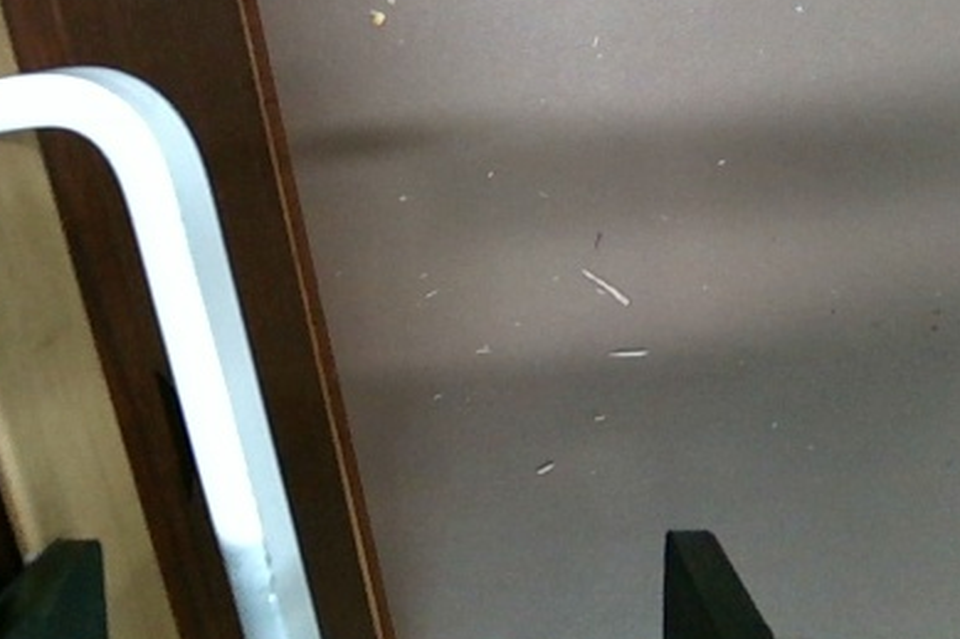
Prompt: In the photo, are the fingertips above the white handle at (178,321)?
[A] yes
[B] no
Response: B

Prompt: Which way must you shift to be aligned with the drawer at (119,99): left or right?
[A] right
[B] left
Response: B

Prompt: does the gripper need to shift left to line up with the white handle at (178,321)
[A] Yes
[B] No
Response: A

